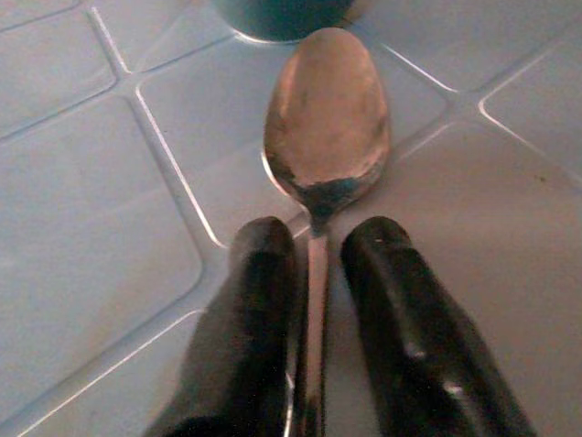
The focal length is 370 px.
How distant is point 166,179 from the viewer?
0.121 meters

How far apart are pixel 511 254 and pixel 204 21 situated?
6.44 inches

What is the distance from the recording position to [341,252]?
10.4 cm

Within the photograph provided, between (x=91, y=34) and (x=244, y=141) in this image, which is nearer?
(x=244, y=141)

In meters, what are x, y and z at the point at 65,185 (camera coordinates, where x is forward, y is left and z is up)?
(0.124, 0.076, 0.011)

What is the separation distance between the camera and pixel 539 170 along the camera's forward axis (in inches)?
4.46

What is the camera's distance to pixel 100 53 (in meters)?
0.170

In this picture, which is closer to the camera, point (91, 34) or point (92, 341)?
point (92, 341)

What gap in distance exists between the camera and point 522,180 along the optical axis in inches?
4.40

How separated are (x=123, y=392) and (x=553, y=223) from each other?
120 mm

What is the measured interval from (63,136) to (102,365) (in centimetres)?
9.0

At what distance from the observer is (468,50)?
0.482ft

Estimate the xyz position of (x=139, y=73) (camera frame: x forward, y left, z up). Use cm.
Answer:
(15.7, 6.4, 6.1)

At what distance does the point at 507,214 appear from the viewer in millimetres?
105

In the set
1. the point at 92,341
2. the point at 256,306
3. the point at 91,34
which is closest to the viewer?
the point at 256,306

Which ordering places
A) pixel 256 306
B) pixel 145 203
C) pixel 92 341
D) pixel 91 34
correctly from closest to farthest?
pixel 256 306 < pixel 92 341 < pixel 145 203 < pixel 91 34

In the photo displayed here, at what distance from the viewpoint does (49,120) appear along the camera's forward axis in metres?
0.145

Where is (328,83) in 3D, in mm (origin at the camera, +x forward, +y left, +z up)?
(127, -13, 46)

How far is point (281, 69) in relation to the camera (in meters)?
0.141

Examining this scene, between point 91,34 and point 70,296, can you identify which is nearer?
point 70,296

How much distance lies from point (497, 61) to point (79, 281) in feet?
0.538

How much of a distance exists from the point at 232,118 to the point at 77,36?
0.112m

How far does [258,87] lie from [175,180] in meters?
0.049
